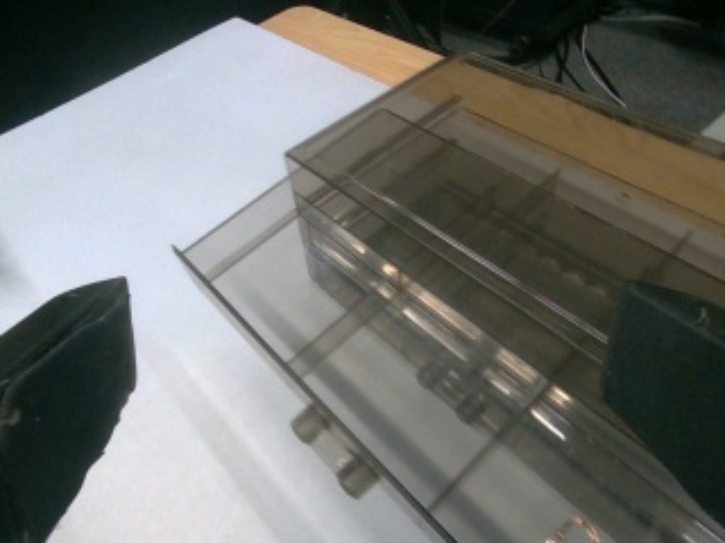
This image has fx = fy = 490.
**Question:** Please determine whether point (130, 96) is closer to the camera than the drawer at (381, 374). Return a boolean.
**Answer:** false

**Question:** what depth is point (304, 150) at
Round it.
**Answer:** 24 centimetres

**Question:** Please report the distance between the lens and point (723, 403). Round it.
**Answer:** 7 centimetres

